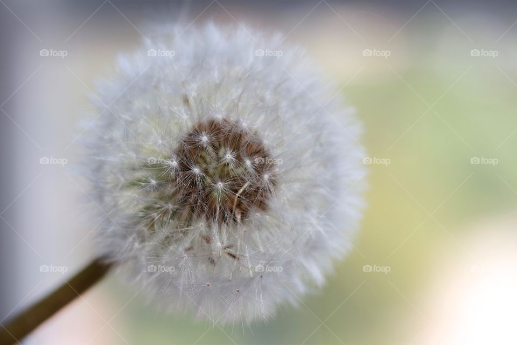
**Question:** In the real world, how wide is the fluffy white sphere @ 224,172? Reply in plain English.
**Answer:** The fluffy white sphere @ 224,172 measures 4.3 cm across.

